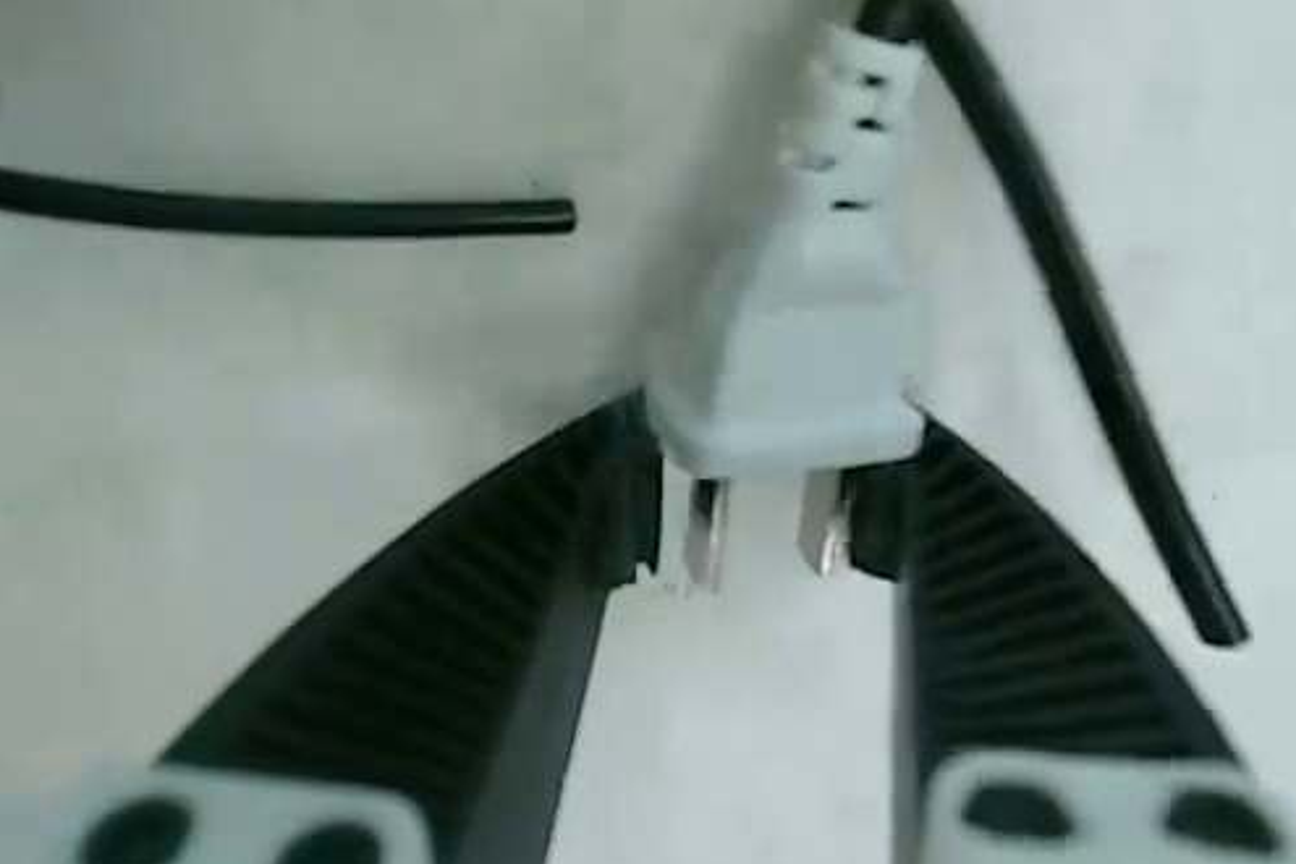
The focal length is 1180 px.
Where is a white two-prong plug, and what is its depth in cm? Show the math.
Position in the image: (781, 370)
Endpoints: (683, 305), (916, 303)
Span in the image = √((916 − 683)² + (305 − 303)²) = 233 px
Real span ≈ 2.3 cm
Depth = focal length × real span / span in the image = 1180 × 2.3 / 233 = 11.6 cm
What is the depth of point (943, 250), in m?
0.12
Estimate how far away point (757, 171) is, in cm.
11.4
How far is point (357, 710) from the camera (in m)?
0.09
